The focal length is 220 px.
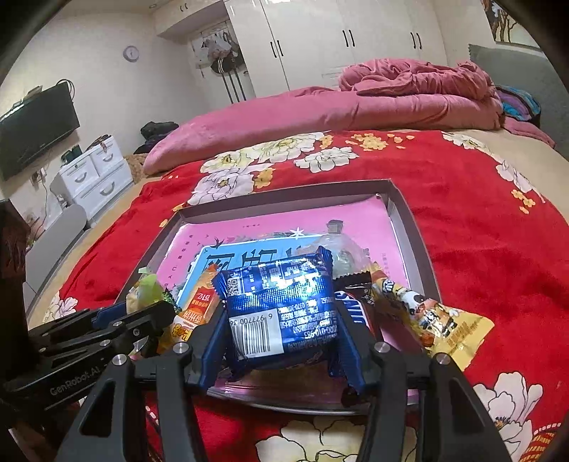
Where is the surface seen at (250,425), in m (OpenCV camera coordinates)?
(-0.022, 0.122, 0.113)

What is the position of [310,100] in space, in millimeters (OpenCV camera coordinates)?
(86, -441, 536)

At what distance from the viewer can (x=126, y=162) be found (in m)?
1.268

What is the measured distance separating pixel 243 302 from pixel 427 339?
96mm

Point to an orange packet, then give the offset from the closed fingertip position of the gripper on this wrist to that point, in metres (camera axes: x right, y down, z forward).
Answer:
(197, 306), offset (-0.072, 0.012, 0.042)

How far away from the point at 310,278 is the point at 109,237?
506mm

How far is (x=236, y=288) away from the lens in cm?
11.0

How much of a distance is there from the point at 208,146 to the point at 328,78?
2.168 meters

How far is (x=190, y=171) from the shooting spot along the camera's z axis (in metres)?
0.517

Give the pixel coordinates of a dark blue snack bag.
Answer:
(281, 313)

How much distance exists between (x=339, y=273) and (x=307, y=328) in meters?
0.063

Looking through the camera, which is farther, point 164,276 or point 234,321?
point 164,276

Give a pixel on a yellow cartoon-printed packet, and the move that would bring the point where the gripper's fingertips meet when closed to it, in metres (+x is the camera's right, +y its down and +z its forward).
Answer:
(430,320), offset (0.074, 0.000, -0.041)

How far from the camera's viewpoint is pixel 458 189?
0.677ft

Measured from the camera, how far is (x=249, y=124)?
0.537 meters

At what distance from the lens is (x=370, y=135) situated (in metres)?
0.389

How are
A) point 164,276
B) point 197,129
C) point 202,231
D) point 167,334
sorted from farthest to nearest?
point 197,129 > point 202,231 > point 164,276 > point 167,334

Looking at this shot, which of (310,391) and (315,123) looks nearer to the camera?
(310,391)

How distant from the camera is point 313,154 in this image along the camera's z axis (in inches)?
14.80

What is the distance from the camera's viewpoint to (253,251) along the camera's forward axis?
0.786 ft
